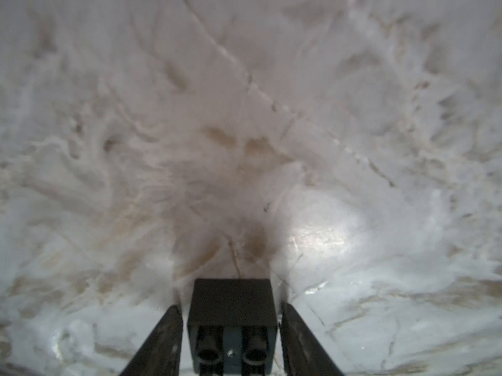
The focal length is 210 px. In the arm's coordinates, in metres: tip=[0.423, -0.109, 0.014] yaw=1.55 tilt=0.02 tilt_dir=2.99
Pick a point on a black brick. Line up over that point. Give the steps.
Black brick: pixel (233, 303)
Going straight down, the gripper lands at: (232, 315)
Gap right in the image ≈ 0.001 m
Gap up in the image ≈ 0.018 m
Image right, in the arm's axes = (cos(yaw), sin(yaw)) = (cos(1.55), sin(1.55)) = (0.021, 1.000)
Image up, in the arm's axes = (-sin(yaw), cos(yaw)) = (-1.000, 0.021)
Move = gap right * image right + gap up * image up = 0.001 * (0.021, 1.000) + 0.018 * (-1.000, 0.021) = (-0.018, 0.001) m
Goal = tip + move = (0.423, -0.109) + (-0.018, 0.001) = (0.405, -0.108) m
Distance to move = sqrt((-0.018)^2 + 0.001^2) = 0.018 m
Lined up to begin with (within 0.02 m)? 0.018 < 0.02, so yes
